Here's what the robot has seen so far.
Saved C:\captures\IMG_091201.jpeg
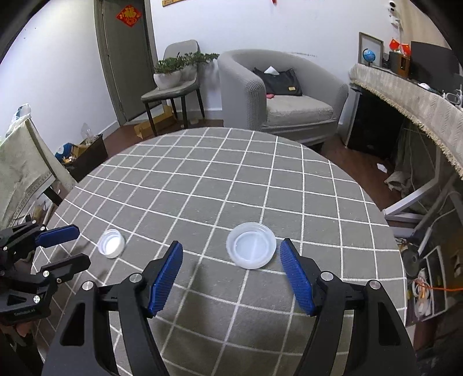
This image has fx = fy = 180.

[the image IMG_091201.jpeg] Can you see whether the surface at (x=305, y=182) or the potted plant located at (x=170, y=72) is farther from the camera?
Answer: I'd go with the potted plant located at (x=170, y=72).
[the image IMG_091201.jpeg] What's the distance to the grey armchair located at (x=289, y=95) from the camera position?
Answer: It's 0.964 metres away.
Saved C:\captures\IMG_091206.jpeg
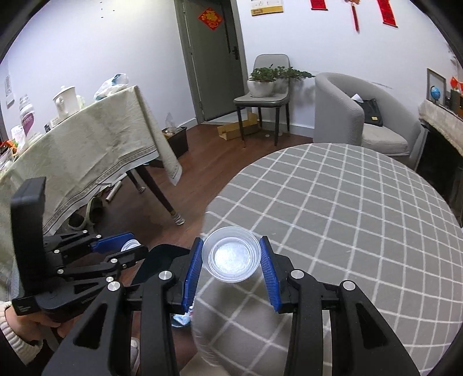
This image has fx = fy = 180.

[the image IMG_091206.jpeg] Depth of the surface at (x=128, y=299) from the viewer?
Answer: About 0.062 metres from the camera.
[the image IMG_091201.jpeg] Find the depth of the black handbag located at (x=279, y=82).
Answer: 0.993 metres.
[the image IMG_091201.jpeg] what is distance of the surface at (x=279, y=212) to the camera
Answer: Maybe 0.169 metres.
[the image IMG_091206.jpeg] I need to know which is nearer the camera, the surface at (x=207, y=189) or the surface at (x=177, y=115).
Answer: The surface at (x=207, y=189), by the look of it.
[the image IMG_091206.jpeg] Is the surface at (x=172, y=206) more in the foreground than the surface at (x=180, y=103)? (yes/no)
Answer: Yes.
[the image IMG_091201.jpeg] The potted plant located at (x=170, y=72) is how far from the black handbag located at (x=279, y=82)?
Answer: Roughly 0.774 metres.
